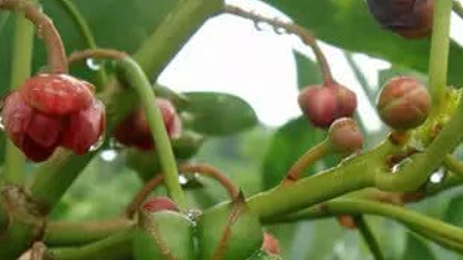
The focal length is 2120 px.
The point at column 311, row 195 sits 29.7 centimetres from the camera.
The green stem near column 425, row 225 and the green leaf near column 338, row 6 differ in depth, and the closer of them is the green stem.
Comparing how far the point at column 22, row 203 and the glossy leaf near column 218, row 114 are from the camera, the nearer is the point at column 22, row 203.
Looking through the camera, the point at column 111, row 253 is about 30.9 centimetres away.
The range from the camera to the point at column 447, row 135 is 29.0 centimetres.
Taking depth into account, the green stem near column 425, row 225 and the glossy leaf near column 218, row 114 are 9.5 centimetres apart.
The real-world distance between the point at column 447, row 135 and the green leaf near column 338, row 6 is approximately 8.7 centimetres.
